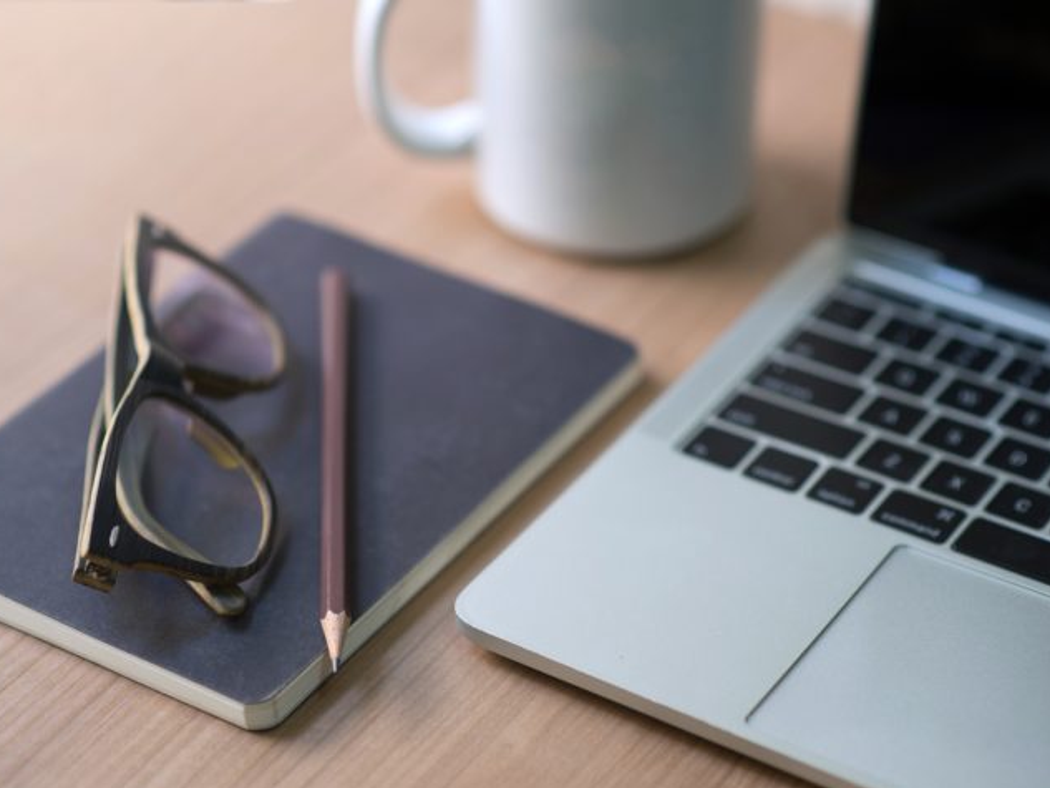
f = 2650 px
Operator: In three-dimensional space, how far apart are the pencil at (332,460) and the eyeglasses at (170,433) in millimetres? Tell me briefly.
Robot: Approximately 47 millimetres.
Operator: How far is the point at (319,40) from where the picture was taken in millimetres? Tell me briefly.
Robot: Estimated at 933 millimetres.
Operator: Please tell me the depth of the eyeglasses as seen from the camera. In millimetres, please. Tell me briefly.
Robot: Roughly 724 millimetres.
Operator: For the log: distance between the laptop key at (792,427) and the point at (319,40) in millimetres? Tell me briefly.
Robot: Best guess: 286 millimetres.
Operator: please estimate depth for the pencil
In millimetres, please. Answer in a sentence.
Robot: That's 713 millimetres.
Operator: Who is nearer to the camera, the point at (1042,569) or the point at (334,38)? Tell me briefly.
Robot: The point at (1042,569).
